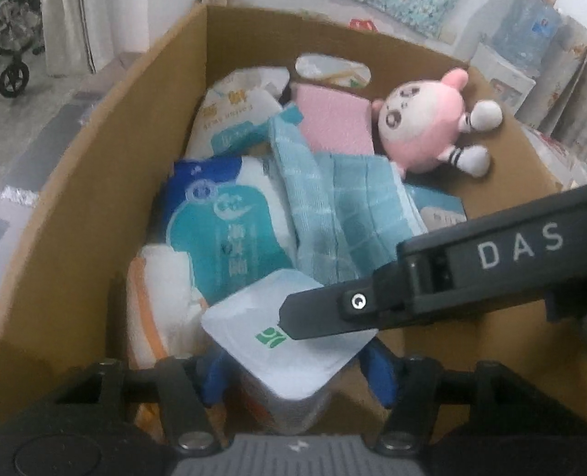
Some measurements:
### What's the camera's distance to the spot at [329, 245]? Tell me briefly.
The camera is separated from the spot at [329, 245] by 0.201 meters.

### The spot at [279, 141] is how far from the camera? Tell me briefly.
The camera sees the spot at [279, 141] at a depth of 0.238 meters.

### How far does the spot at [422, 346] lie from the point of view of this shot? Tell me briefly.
The distance between the lens and the spot at [422, 346] is 0.228 meters.

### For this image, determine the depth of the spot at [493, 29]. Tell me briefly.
Measured from the camera, the spot at [493, 29] is 1.246 meters away.

